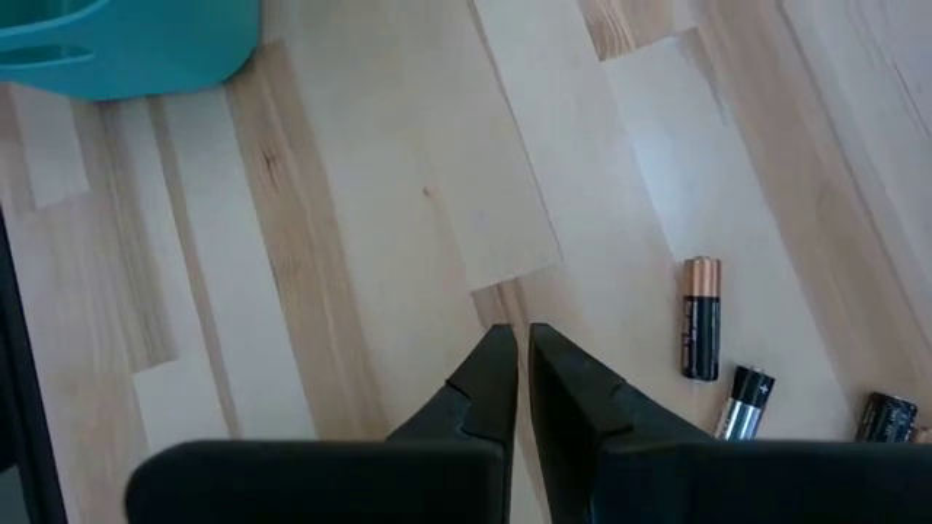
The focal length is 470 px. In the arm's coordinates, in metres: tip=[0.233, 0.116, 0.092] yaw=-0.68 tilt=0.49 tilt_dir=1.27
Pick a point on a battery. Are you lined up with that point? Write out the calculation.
Battery: at (701, 268)
Where the gripper would land: (541, 331)
Gap right in the picture: about 0.065 m
Gap up in the picture: about 0.027 m
Picture right, in the arm's axes = (cos(yaw), sin(yaw)) = (cos(-0.68), sin(-0.68)) = (0.778, -0.629)
Picture up, in the arm's axes = (-sin(yaw), cos(yaw)) = (0.629, 0.778)
Move = gap right * picture right + gap up * picture up = 0.065 * (0.778, -0.629) + 0.027 * (0.629, 0.778) = (0.068, -0.020) m
Goal = tip + move = (0.233, 0.116) + (0.068, -0.020) = (0.301, 0.096) m
Length of the move = sqrt(0.068^2 + (-0.020)^2) = 0.071 m
Lined up (within 0.02 m)? 0.071 >= 0.02, so no
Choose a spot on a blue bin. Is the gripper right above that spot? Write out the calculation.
Blue bin: at (95, 50)
Where the gripper would land: (541, 331)
Gap right in the picture: about -0.168 m
Gap up in the picture: about 0.110 m
Picture right, in the arm's axes = (cos(yaw), sin(yaw)) = (cos(-0.68), sin(-0.68)) = (0.778, -0.629)
Picture up, in the arm's axes = (-sin(yaw), cos(yaw)) = (0.629, 0.778)
Move = gap right * picture right + gap up * picture up = -0.168 * (0.778, -0.629) + 0.110 * (0.629, 0.778) = (-0.062, 0.191) m
Goal = tip + move = (0.233, 0.116) + (-0.062, 0.191) = (0.171, 0.307) m
Length of the move = sqrt((-0.062)^2 + 0.191^2) = 0.201 m
Lined up (within 0.02 m)? 0.201 >= 0.02, so no
